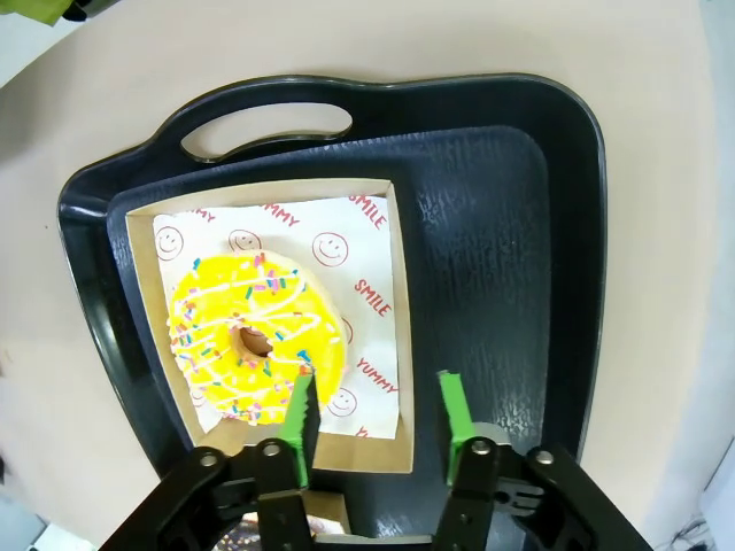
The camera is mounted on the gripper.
> Kindly provide the distance between the point at [64, 247] and the point at [351, 518]. Report lengths in inches. No need to be exact. Don't use digits.
Ten inches.
> quick q: the point at [567, 466] under 7 inches from the cam?
Yes.
> please estimate depth for the point at [586, 278]
Report lengths in inches. No need to be exact. Don't use digits.
Six inches.
> Camera-to-point at [557, 383] range (inches)? No need to be exact. Don't use digits.
Eight inches.
> depth of the point at [479, 363]
Report lengths in inches. No need to be exact. Don't use digits.
Eight inches.
